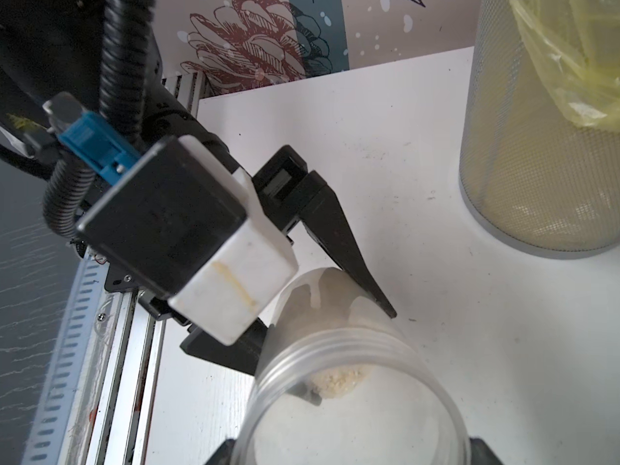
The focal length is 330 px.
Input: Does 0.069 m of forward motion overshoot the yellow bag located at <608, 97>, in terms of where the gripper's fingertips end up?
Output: Nope
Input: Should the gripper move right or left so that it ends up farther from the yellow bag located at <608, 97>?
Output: left
